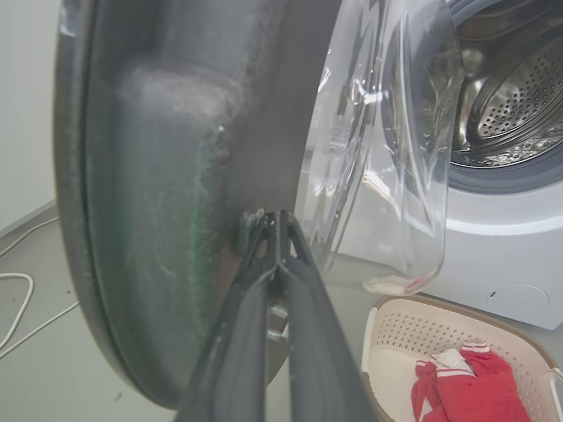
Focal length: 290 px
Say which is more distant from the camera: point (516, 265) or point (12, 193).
Point (12, 193).
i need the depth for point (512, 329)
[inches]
Around 19 inches.
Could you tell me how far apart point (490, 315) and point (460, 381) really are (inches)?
Around 11 inches.
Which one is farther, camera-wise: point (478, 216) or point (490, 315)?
Point (490, 315).
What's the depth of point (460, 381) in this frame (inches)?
Around 19 inches.
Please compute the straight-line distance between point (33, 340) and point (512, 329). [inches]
Around 37 inches.
